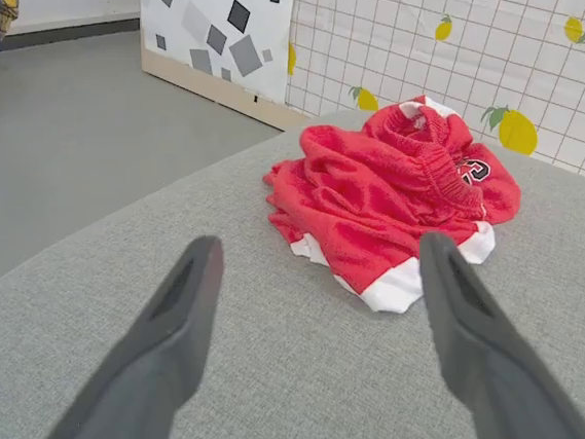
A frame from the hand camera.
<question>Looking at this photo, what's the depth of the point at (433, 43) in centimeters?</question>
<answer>99.7 centimeters from the camera.</answer>
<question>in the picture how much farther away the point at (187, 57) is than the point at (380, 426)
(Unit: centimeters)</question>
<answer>Estimated 118.8 centimeters.</answer>
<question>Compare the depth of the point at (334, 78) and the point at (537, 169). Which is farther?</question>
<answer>The more distant is the point at (334, 78).</answer>
